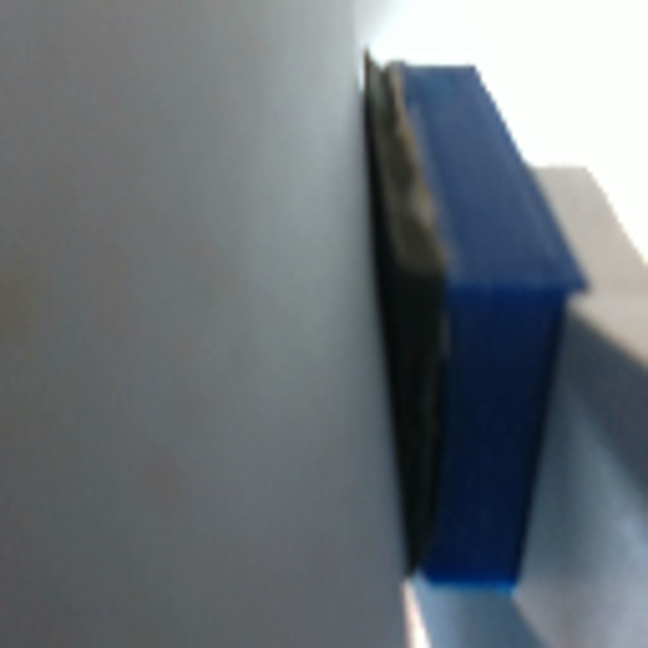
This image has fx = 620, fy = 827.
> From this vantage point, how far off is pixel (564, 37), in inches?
roughly 22.3 in
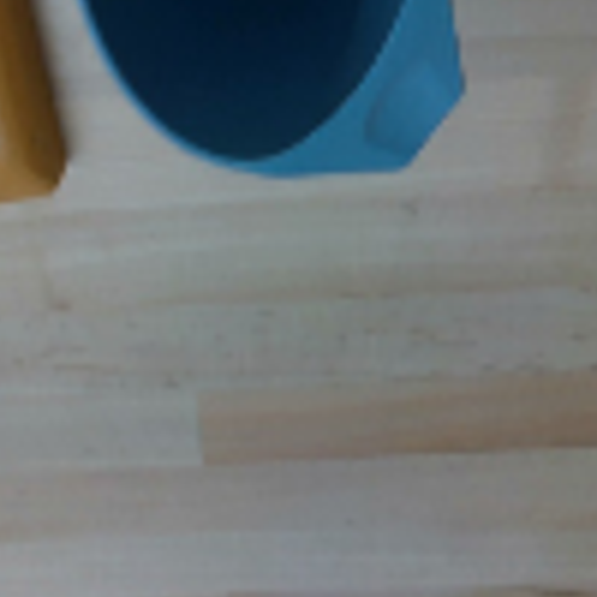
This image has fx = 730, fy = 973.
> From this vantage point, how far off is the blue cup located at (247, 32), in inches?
roughly 8.3 in
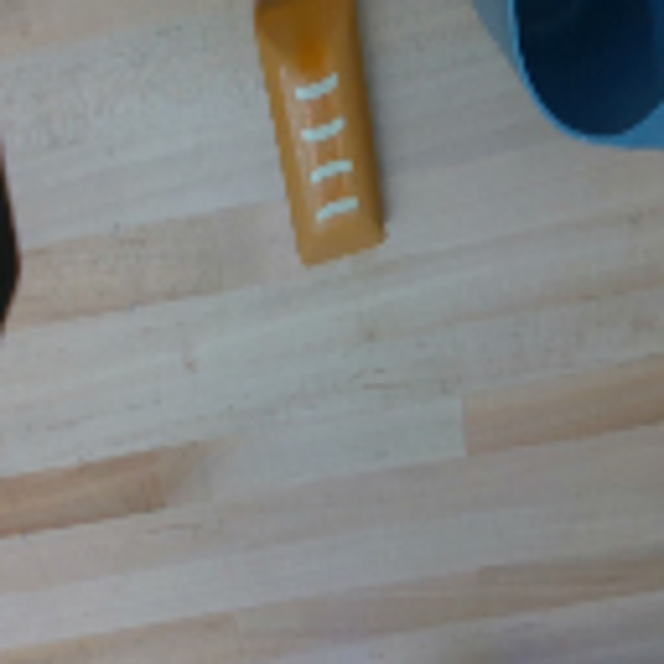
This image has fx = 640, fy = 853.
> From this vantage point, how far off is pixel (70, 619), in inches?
roughly 18.1 in
